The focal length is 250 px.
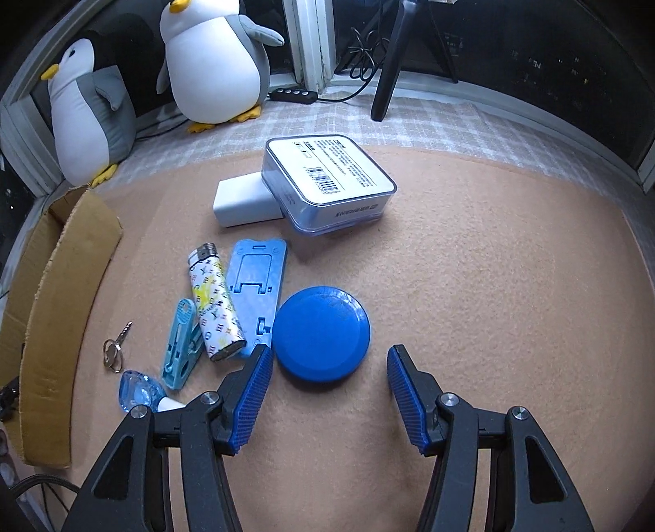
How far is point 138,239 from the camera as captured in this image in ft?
0.59

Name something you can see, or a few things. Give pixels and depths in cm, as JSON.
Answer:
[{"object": "blue round disc", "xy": [321, 334], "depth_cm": 12.1}, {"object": "white block", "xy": [242, 201], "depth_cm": 15.4}, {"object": "light blue clip", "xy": [180, 348], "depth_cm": 11.6}, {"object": "patterned lighter", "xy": [215, 303], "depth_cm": 12.7}, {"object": "blue phone stand", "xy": [256, 282], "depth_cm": 14.5}]

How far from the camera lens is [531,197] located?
0.17 metres

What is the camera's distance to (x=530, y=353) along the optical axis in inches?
4.66

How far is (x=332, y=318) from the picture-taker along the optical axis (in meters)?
0.12

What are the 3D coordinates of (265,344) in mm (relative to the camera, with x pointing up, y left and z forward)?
(-29, 31, 117)

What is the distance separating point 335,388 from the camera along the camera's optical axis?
123 mm

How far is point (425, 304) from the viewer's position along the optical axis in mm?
139

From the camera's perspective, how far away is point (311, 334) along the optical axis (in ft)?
0.40

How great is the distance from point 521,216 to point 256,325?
22.0 cm

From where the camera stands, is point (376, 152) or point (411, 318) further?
point (376, 152)

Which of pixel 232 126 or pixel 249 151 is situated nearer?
pixel 249 151

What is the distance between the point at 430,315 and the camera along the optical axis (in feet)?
0.45

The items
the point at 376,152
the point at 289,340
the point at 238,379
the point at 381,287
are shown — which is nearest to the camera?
the point at 238,379

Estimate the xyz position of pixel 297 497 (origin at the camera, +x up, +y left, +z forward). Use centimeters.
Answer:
(-11.2, 1.7, 9.7)

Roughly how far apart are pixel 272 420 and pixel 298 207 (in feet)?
0.37

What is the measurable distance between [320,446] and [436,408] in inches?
2.69

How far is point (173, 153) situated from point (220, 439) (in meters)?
0.33
